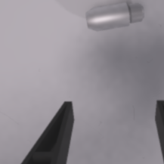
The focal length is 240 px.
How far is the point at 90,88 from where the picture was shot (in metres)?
0.248

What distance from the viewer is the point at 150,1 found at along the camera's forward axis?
0.691ft

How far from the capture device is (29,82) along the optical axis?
0.788ft

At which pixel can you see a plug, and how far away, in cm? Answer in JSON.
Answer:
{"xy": [114, 16], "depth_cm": 19.5}

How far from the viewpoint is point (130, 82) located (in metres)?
0.249

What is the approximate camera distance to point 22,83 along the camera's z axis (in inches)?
9.45

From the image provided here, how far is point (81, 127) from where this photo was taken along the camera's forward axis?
0.271 m
